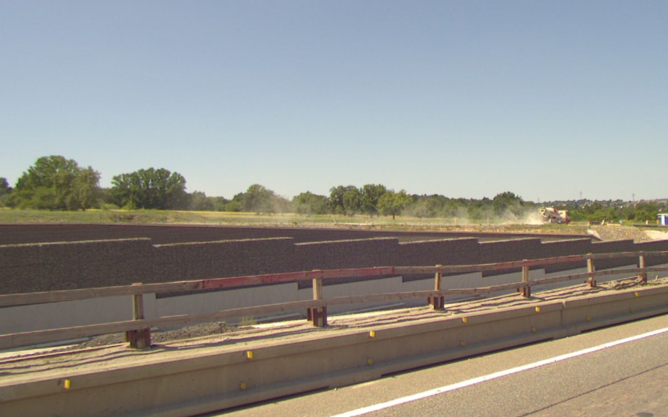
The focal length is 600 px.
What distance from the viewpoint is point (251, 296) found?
1544 inches

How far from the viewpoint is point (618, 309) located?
9.59 meters

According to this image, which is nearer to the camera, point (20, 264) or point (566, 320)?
point (566, 320)

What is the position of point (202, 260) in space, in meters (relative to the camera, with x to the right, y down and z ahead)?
(-8.11, 3.11, 37.57)

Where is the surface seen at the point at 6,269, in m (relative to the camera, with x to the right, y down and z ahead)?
(-16.61, 2.98, 31.14)

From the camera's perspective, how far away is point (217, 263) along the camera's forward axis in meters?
38.2

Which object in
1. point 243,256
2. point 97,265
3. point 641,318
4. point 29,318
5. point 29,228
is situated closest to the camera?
point 641,318

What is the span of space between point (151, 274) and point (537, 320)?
3070 cm

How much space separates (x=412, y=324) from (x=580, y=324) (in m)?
4.18

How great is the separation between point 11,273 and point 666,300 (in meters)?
30.5

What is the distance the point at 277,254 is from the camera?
40859 mm

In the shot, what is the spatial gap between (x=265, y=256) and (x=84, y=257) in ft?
37.5

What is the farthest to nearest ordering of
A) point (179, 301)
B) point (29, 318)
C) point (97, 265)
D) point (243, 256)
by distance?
point (243, 256)
point (179, 301)
point (97, 265)
point (29, 318)

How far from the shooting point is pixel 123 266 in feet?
114

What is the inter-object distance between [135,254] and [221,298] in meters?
5.97

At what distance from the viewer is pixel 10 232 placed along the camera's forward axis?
74.1m

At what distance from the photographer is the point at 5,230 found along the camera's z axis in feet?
242

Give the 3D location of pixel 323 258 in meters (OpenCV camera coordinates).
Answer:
(-0.70, 3.53, 43.22)

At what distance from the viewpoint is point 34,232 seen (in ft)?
249

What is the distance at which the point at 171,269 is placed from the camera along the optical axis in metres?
36.4

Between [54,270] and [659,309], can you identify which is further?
[54,270]

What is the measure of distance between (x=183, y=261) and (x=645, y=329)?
31.3 metres

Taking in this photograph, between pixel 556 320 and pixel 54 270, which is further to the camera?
pixel 54 270
